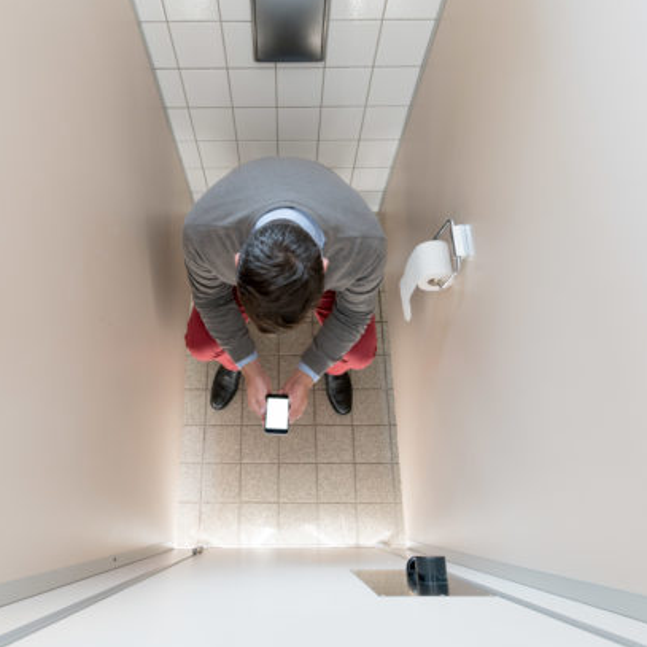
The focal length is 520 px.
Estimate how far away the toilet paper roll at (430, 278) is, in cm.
174.8
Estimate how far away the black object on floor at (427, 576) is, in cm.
93.4
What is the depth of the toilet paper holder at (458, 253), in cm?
162.0
